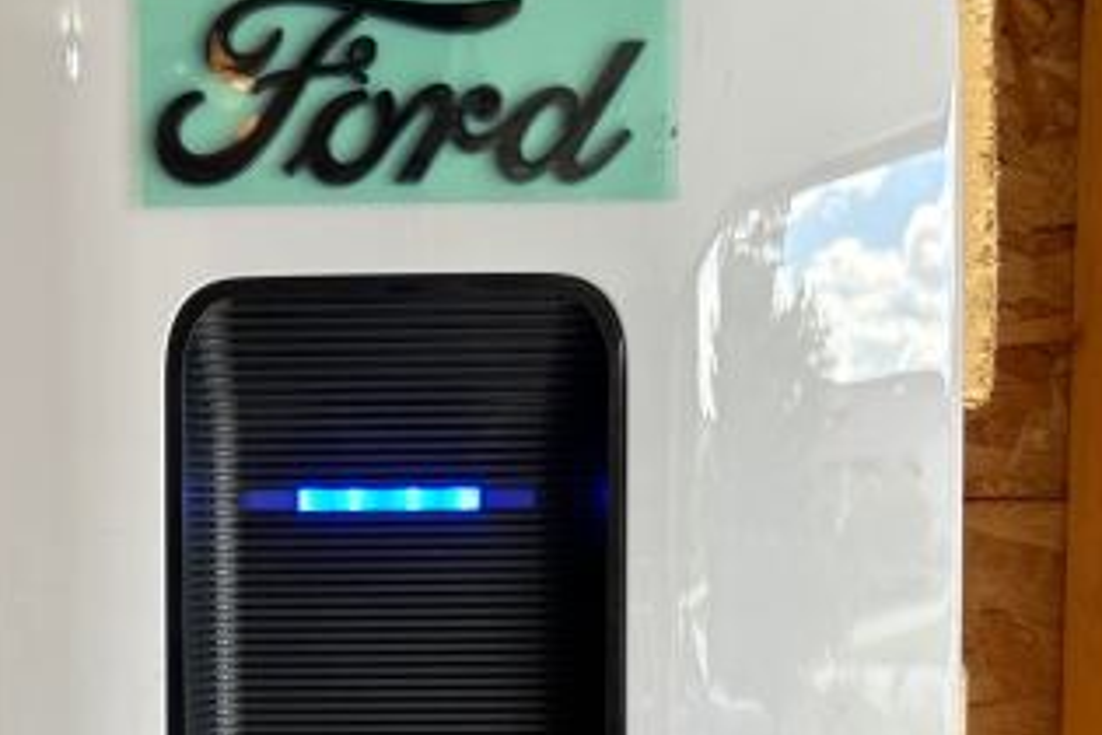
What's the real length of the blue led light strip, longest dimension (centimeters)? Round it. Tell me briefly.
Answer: Maybe 8 cm.
